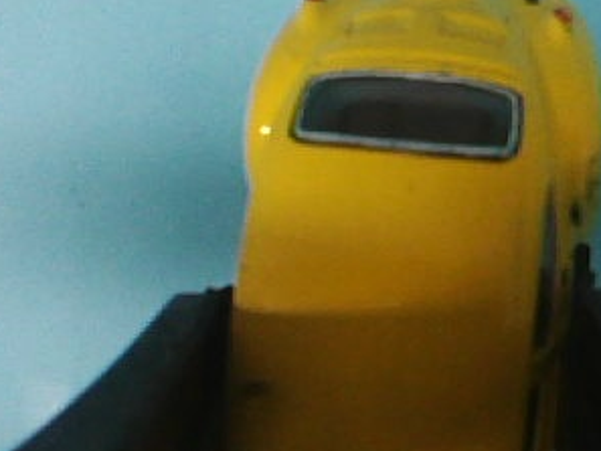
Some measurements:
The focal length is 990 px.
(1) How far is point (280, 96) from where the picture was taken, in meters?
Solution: 0.121m.
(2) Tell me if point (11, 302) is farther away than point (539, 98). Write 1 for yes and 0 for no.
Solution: 1
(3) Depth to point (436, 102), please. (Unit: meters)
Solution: 0.112m.
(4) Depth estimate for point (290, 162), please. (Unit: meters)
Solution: 0.112m.
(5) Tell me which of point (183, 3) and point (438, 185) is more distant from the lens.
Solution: Point (183, 3).
